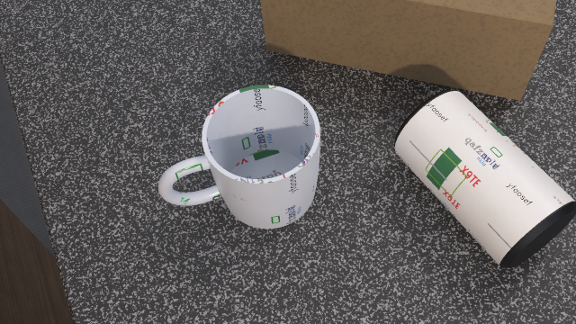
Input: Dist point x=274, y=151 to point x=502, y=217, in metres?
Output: 0.187 m.
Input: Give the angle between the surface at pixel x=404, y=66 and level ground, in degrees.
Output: 90°.
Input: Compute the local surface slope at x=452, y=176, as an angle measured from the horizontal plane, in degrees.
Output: 54°.
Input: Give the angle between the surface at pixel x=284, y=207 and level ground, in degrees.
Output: 87°.
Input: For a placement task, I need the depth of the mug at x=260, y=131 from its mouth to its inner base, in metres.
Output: 0.075 m.
